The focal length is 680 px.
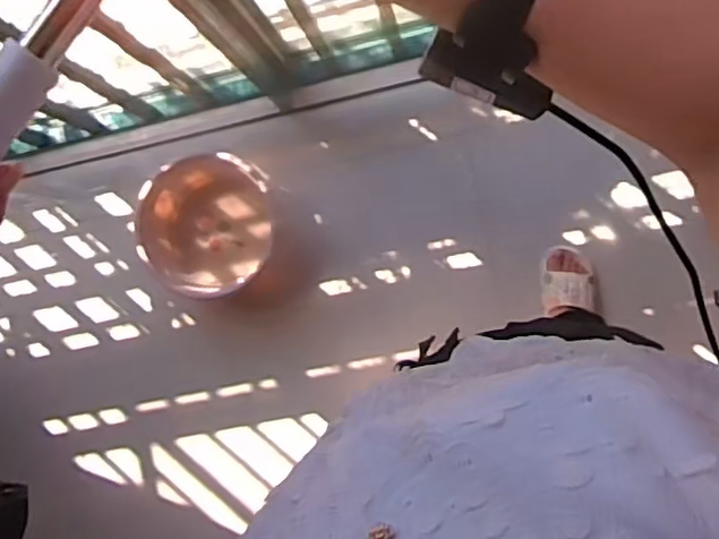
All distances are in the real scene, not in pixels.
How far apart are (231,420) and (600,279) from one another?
0.840 meters

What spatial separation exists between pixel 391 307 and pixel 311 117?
0.440 meters

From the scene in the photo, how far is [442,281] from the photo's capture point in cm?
140.9

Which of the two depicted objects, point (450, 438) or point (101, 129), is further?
point (101, 129)

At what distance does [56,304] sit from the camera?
5.113ft

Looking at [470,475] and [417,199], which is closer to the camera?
[470,475]

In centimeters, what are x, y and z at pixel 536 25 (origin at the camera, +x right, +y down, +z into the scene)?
(7.5, -10.4, 28.8)

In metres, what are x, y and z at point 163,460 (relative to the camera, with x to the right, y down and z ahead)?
(-0.441, 0.429, 1.521)

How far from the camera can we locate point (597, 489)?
0.765ft

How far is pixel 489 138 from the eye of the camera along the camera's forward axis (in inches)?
53.81

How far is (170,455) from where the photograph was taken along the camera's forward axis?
1.510m

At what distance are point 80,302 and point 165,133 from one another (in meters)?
0.444

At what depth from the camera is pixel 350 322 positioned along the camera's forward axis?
1.446 metres

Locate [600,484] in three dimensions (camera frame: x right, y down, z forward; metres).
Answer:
(0.083, 0.074, 0.233)

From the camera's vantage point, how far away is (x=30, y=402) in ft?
5.224

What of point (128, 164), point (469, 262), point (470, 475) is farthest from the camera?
point (128, 164)

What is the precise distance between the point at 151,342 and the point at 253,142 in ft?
1.641

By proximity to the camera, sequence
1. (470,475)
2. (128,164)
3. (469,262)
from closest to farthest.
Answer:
(470,475) < (469,262) < (128,164)

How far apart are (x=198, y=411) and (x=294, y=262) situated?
1.326ft

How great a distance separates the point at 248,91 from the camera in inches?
53.94

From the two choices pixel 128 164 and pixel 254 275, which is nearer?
pixel 254 275

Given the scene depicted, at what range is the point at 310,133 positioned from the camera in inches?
56.77

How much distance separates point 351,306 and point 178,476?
0.552 metres
